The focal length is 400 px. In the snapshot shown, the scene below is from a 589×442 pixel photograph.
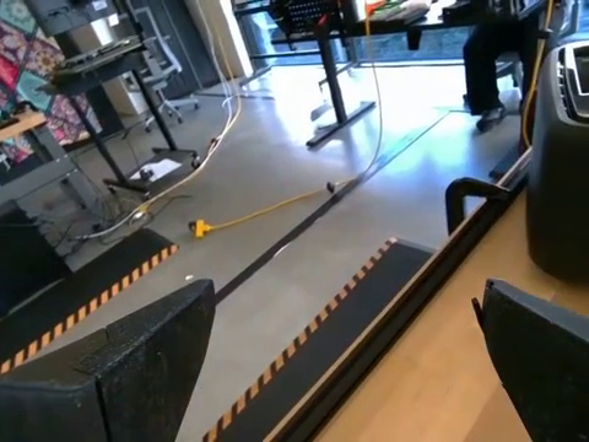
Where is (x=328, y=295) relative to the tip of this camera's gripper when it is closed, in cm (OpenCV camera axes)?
(13.2, 29.7, 158.6)

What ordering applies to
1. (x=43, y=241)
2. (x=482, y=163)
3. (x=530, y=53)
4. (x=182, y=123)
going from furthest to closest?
(x=182, y=123)
(x=43, y=241)
(x=482, y=163)
(x=530, y=53)

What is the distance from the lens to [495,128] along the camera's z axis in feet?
7.958

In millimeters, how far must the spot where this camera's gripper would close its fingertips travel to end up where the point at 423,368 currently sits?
312

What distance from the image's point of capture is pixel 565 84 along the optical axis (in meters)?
0.377

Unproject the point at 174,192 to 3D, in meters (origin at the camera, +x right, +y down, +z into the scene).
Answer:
(-0.889, -0.214, 2.983)

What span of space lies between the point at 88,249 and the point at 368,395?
265.3 centimetres

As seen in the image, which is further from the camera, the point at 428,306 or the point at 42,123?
the point at 42,123

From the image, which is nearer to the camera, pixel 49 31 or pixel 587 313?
pixel 587 313

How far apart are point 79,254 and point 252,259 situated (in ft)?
4.306

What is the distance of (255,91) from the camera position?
4.401 metres

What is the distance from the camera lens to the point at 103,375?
61 mm

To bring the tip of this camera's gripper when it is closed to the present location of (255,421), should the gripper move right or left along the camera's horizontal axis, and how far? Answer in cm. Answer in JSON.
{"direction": "left", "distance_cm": 14.3}

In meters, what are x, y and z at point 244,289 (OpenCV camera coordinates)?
(-0.235, 0.323, 1.889)

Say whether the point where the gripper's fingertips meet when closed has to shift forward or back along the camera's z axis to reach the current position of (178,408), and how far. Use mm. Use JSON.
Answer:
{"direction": "back", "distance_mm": 23}

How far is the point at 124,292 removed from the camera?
213.3 centimetres

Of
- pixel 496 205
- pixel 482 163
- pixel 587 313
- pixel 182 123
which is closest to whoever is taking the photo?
pixel 587 313

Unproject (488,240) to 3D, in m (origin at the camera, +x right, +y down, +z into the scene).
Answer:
(0.241, 0.024, 0.484)

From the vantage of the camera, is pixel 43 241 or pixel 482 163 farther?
pixel 43 241

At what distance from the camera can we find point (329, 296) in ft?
5.554

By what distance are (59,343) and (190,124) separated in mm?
2682

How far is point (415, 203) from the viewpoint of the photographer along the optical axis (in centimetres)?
204.4

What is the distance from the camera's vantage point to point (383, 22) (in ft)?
6.524

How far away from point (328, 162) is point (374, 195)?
0.570 m

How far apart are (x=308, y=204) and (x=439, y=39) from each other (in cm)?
208.5

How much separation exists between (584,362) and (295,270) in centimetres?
183.7

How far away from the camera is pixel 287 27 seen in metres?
2.343
